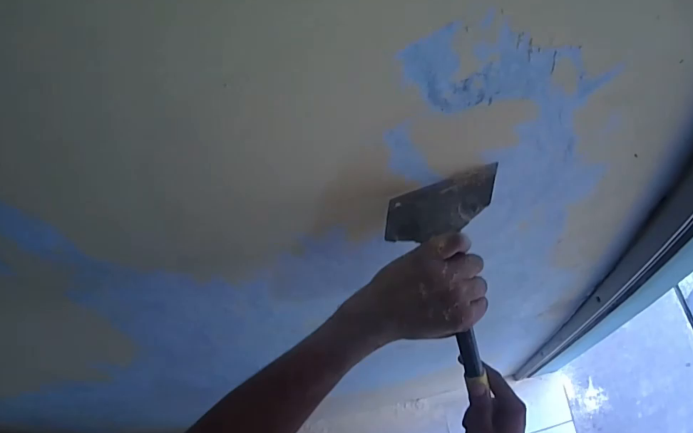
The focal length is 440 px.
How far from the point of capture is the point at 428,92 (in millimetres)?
274

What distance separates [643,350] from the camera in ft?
6.437

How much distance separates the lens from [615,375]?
194.0 cm

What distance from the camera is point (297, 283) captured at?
19.79 inches

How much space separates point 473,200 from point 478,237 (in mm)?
142

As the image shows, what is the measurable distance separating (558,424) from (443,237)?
1.962m

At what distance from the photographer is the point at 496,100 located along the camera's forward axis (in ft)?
0.949

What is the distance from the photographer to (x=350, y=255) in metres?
0.452

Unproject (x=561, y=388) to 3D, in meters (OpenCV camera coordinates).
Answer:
(1.066, 0.855, 1.878)

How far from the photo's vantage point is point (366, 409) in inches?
82.32

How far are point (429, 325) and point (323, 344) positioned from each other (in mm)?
96

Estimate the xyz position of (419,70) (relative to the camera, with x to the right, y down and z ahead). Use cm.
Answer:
(4.3, -9.0, 25.7)

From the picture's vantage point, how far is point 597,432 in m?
1.811

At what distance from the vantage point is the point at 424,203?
37.2cm

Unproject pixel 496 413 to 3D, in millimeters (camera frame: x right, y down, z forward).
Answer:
(152, 202, 400)
